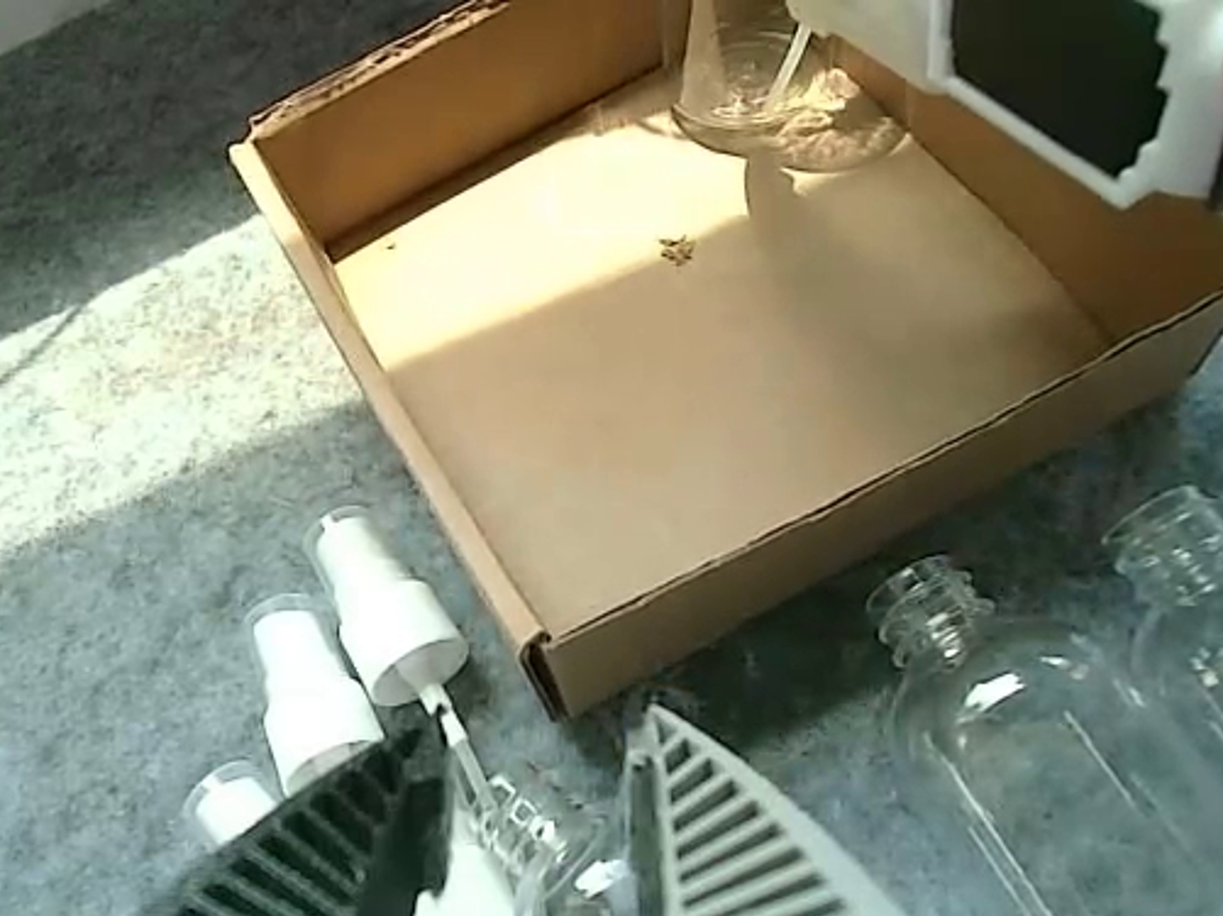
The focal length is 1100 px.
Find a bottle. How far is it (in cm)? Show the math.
Location: (1080, 795)
Endpoints: (1015, 903), (1212, 779)
Span in pixels = √((1212 − 1015)² + (903 − 779)²) = 233 px
Actual span ≈ 4.2 cm
Depth = focal length × actual span ÷ span in pixels = 1100 × 4.2 ÷ 233 = 19.8 cm
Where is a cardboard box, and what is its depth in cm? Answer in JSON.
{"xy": [652, 433], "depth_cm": 24.9}
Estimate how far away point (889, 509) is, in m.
0.209
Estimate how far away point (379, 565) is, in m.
0.233
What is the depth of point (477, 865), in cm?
20.1
